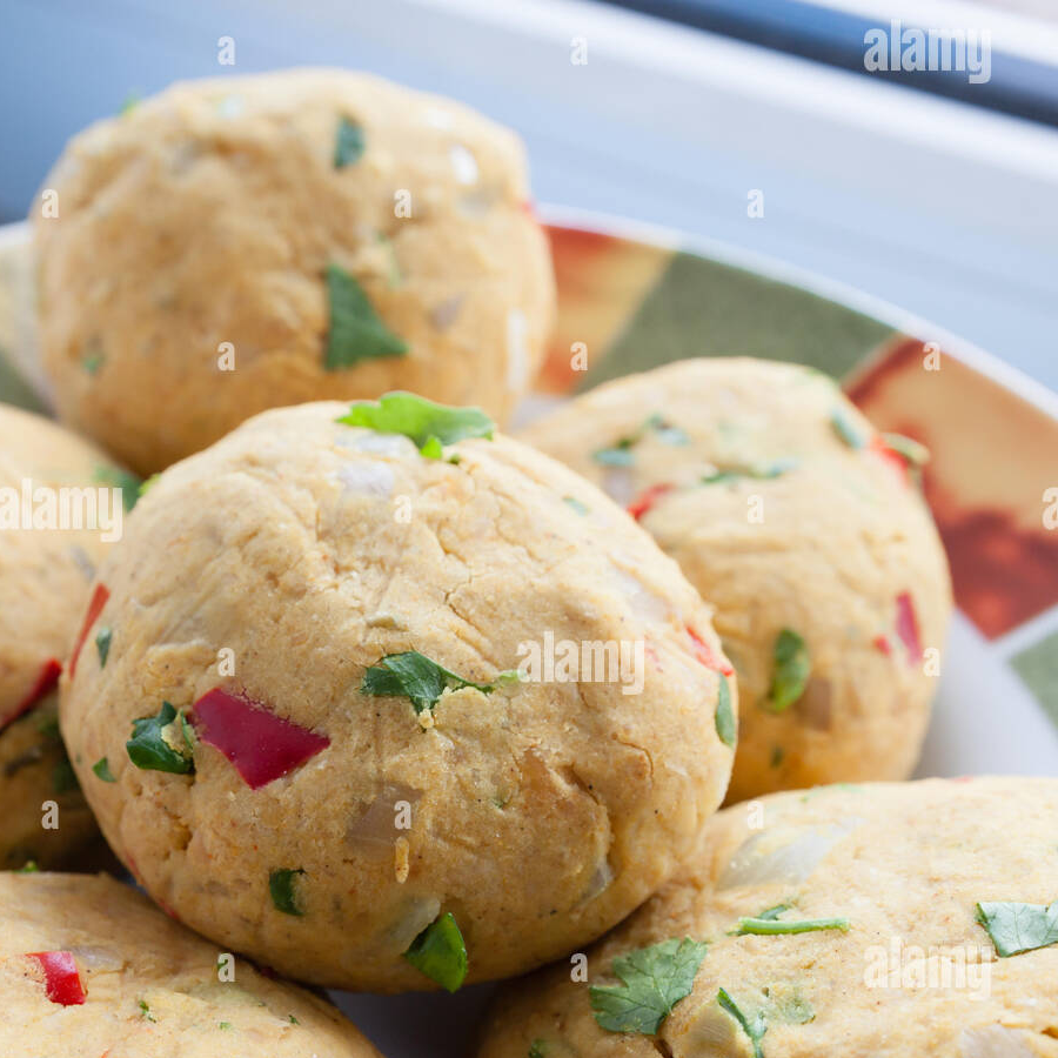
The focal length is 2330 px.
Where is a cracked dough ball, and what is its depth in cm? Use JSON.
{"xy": [397, 762], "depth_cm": 21.3}
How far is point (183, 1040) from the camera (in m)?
0.215
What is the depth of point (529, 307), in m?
0.289
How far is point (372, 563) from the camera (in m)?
0.220
